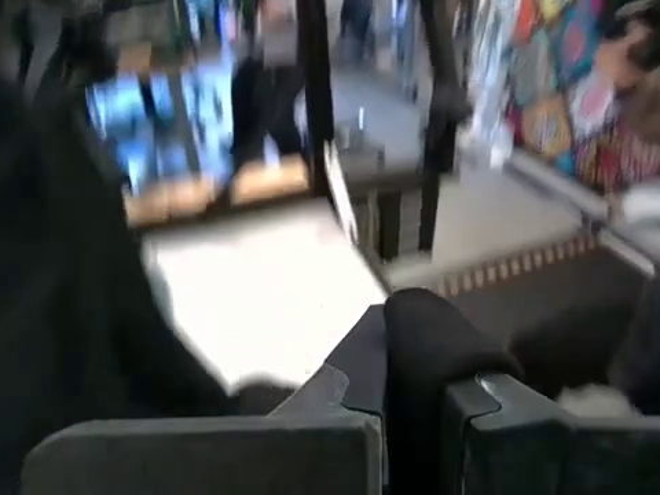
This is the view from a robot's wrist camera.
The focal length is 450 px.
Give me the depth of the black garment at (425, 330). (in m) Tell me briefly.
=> About 0.09 metres.
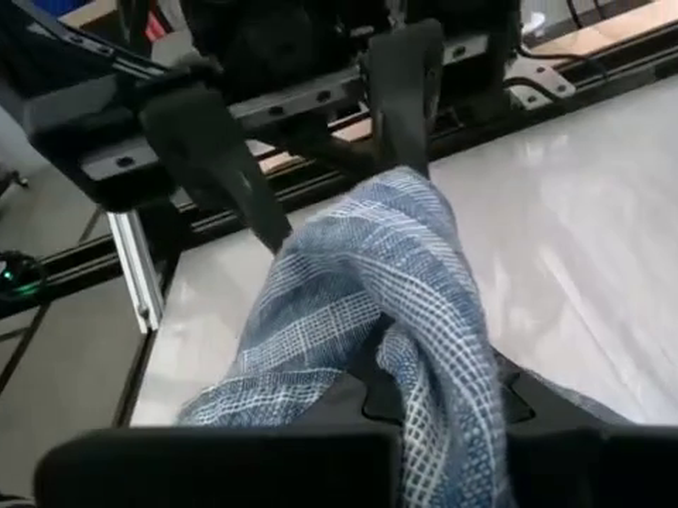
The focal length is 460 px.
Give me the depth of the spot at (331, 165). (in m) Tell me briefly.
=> About 0.47 metres.
